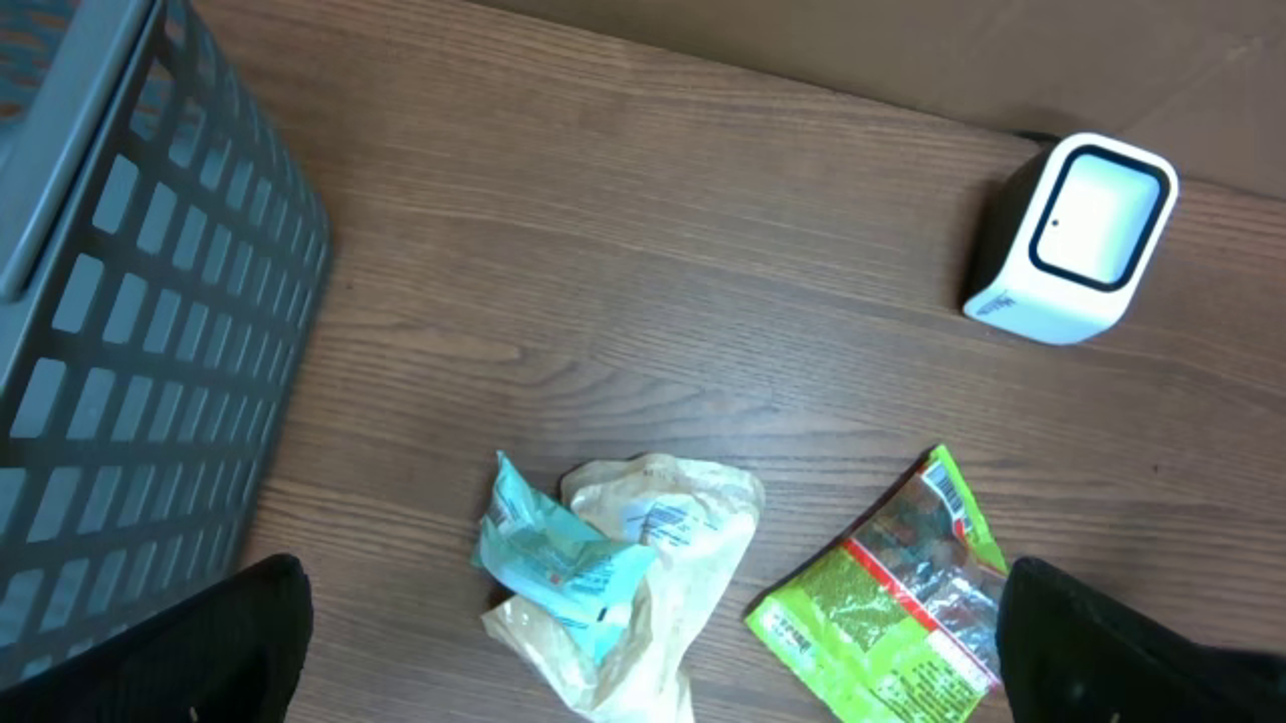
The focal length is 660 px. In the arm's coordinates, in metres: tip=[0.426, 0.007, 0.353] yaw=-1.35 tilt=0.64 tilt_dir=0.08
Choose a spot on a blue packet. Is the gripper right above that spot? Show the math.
Blue packet: pixel (577, 571)
Going straight down, the gripper lands at: (590, 505)
Gap right in the picture ≈ -0.007 m
Gap up in the picture ≈ -0.035 m
Picture right, in the arm's axes = (cos(yaw), sin(yaw)) = (cos(-1.35), sin(-1.35)) = (0.219, -0.976)
Picture up, in the arm's axes = (-sin(yaw), cos(yaw)) = (0.976, 0.219)
Move = gap right × picture right + gap up × picture up = -0.007 × (0.219, -0.976) + (-0.035) × (0.976, 0.219) = (-0.036, -0.001) m
New position = tip + move = (0.426, 0.007) + (-0.036, -0.001) = (0.390, 0.006) m
Distance to move = √((-0.036)² + (-0.001)²) = 0.036 m
Lined up (within 0.02 m)? 0.036 ≥ 0.02, so no
